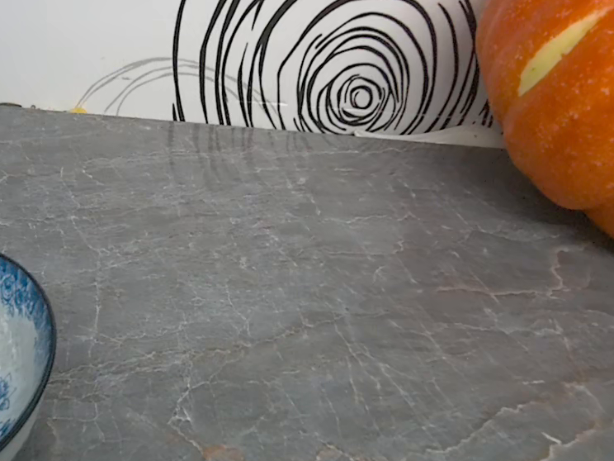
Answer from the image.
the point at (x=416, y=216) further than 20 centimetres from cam Yes.
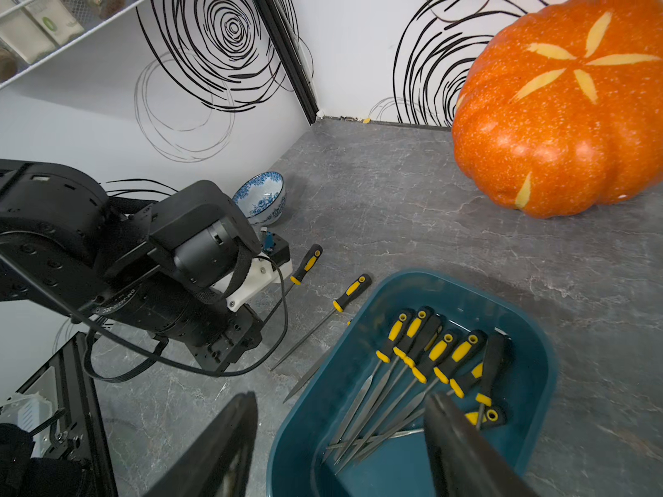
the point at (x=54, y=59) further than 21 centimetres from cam Yes.
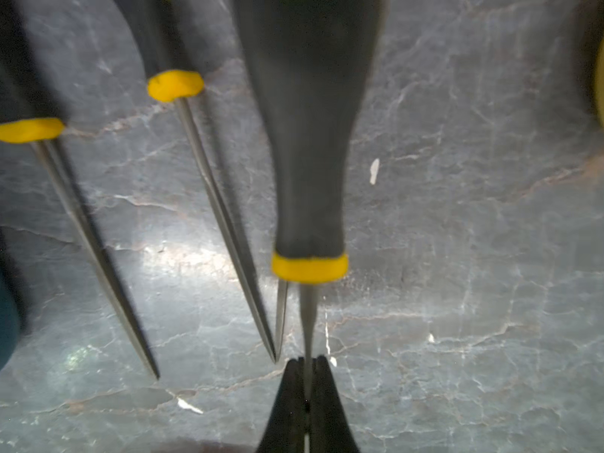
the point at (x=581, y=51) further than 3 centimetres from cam Yes.
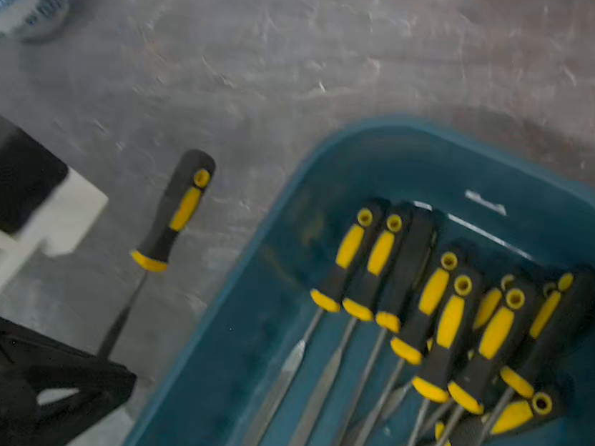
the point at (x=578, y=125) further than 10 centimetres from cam Yes.
